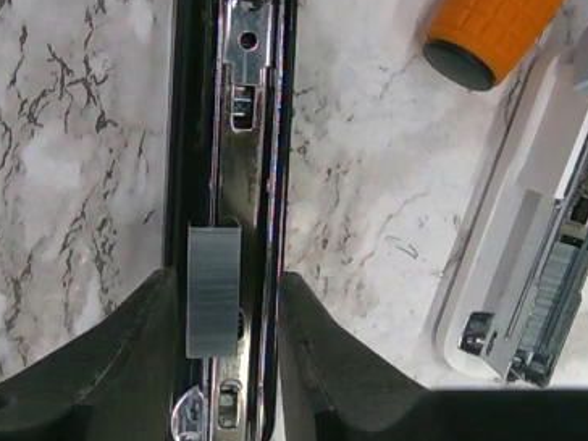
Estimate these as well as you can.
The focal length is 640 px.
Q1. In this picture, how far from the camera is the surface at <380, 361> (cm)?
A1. Approx. 9.4 cm.

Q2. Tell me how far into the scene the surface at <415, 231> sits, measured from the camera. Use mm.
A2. Approx. 200 mm.

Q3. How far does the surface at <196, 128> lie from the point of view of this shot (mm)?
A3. Approx. 155 mm.

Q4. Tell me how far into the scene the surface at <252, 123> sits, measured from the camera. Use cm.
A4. Approx. 15.3 cm.

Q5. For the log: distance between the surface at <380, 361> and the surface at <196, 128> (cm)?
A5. Approx. 8.3 cm.

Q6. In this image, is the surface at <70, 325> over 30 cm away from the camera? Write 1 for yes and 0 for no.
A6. 0

